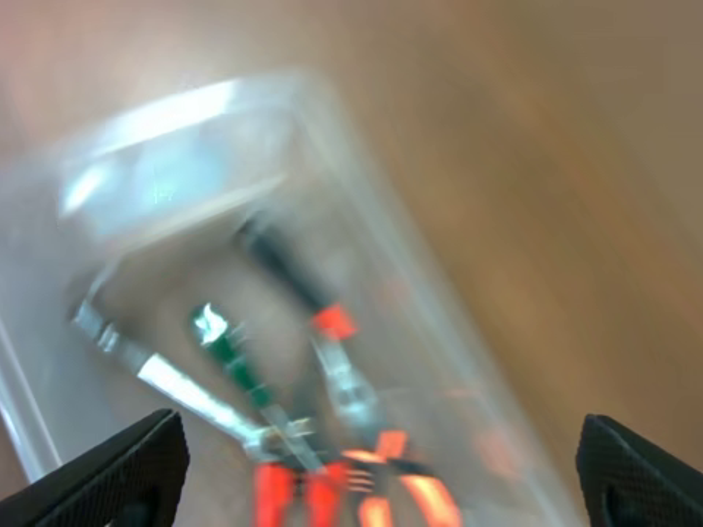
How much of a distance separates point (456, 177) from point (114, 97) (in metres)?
0.259

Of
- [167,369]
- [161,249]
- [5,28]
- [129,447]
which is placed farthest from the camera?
[5,28]

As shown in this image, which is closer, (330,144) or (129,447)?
(129,447)

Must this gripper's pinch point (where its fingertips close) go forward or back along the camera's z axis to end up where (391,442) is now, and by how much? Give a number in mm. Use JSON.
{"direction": "forward", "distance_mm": 216}

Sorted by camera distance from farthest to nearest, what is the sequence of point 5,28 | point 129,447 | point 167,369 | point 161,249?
point 5,28 > point 161,249 > point 167,369 > point 129,447

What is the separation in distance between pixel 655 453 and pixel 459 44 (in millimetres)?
420

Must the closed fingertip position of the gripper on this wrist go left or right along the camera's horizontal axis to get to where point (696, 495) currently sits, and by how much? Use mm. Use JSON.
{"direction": "right", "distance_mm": 40}

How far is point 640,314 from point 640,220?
86 millimetres

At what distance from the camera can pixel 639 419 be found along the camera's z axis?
0.347 meters

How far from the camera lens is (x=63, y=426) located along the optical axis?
282 millimetres

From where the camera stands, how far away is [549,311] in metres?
0.360

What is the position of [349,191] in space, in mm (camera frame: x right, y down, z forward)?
(-1, -54, 358)

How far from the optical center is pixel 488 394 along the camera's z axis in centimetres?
33.2

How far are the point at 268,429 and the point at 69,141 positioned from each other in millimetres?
234

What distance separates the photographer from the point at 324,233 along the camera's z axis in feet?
1.132

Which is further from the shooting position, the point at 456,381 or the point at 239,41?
the point at 239,41

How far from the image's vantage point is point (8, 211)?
31.1cm

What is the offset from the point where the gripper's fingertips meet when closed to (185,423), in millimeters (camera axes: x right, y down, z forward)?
(-106, 62, 199)

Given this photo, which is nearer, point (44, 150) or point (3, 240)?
point (3, 240)

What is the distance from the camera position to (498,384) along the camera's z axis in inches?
13.20

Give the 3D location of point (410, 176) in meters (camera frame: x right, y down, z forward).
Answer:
(0.047, -0.069, 0.372)

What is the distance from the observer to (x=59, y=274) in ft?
1.002

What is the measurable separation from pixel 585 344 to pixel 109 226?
1.157 feet

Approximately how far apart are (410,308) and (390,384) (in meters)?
0.056

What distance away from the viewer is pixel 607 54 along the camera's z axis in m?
0.432

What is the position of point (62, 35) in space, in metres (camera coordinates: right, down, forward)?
(-0.207, -0.164, 0.352)

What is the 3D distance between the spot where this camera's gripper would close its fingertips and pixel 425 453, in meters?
0.240
